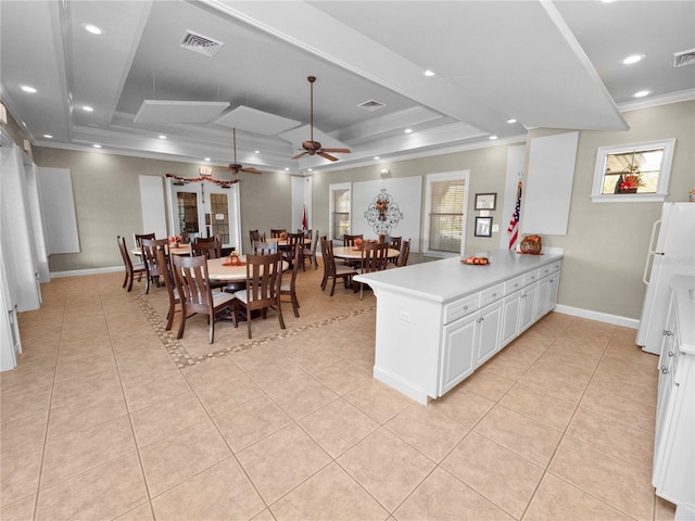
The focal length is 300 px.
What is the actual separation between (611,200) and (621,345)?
5.77ft

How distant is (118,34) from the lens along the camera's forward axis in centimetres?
248

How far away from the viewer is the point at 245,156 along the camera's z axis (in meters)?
7.66

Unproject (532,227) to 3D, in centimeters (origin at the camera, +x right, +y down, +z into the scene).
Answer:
(267, -48, 438)

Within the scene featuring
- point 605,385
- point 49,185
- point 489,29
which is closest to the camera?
point 489,29

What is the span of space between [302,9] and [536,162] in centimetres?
369

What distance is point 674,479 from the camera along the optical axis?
4.62 ft

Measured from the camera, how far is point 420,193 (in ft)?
21.5

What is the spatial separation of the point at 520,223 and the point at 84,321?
603cm

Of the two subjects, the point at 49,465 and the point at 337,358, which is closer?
the point at 49,465

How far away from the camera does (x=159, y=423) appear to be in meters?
2.02

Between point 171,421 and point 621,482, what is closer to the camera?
point 621,482

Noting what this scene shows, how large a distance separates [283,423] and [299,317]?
2.01 metres

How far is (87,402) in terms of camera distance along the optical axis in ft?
7.33

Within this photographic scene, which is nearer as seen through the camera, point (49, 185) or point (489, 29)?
point (489, 29)

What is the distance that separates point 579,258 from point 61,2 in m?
5.76

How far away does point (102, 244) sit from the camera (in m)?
6.52

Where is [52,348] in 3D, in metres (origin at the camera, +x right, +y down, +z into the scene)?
(-2.94, 0.88, 3.04)

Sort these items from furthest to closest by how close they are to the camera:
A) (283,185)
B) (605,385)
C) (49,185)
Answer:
(283,185) → (49,185) → (605,385)

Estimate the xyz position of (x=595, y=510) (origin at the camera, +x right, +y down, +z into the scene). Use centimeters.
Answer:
(120, 121, 147)

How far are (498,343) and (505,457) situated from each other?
117cm

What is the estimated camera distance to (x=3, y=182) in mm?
3844

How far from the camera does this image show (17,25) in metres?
2.17
